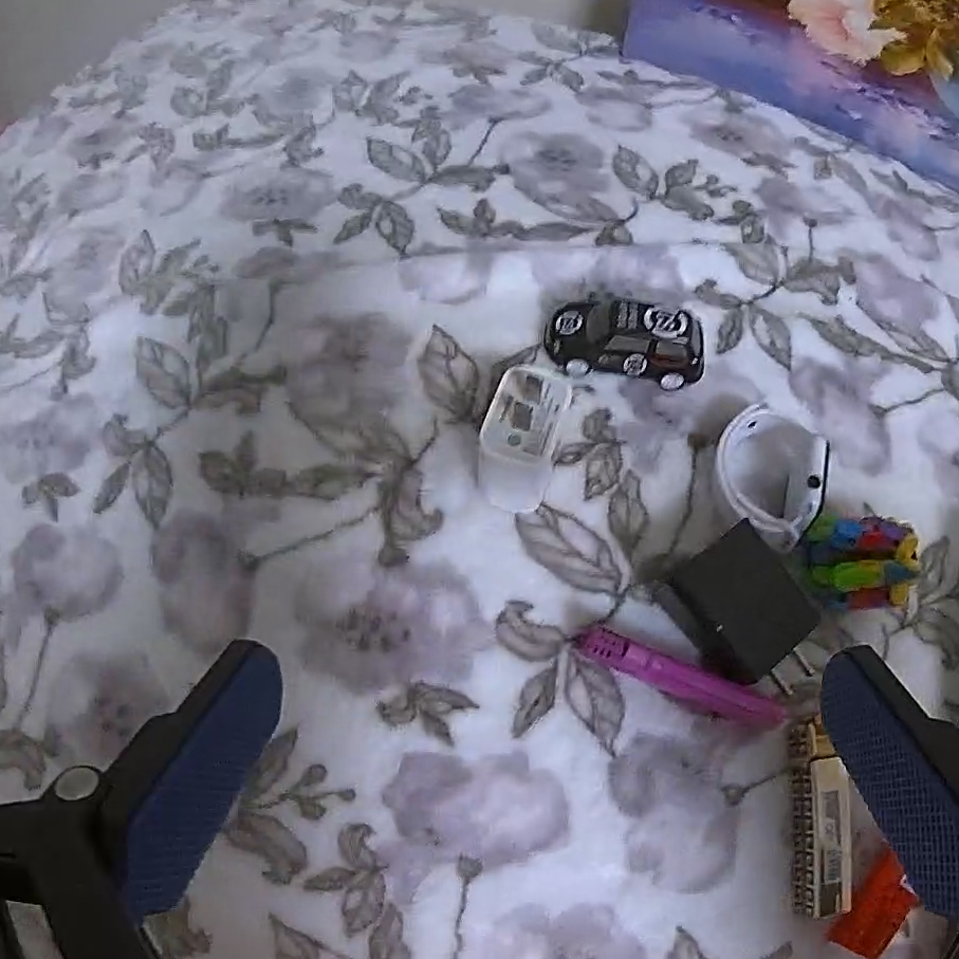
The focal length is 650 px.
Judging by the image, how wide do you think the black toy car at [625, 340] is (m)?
0.034 m, roughly.

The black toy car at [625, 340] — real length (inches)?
It's about 2.8 in long.

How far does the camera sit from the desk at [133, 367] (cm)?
It's roughly 27.9 cm from the lens.

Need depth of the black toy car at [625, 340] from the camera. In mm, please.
277 mm or so.

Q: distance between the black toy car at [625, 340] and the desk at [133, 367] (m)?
It comes to 0.242 m.

